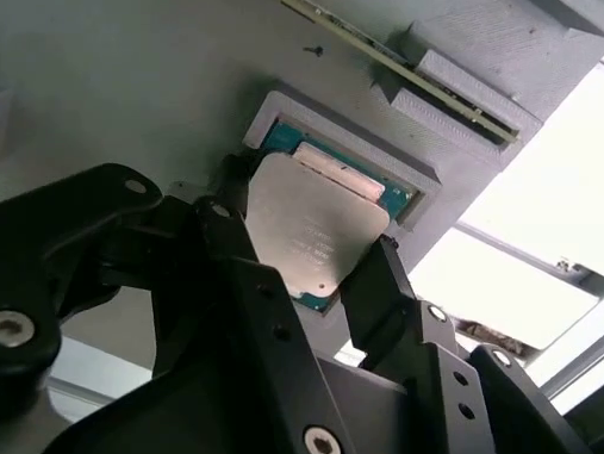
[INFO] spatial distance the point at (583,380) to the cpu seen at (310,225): 0.150 meters
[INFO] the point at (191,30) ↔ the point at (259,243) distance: 0.065 meters
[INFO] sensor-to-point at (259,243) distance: 0.149 meters
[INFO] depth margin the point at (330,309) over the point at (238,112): 0.023 meters
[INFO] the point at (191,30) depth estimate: 0.129 meters
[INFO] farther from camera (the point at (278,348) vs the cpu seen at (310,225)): The cpu seen at (310,225)
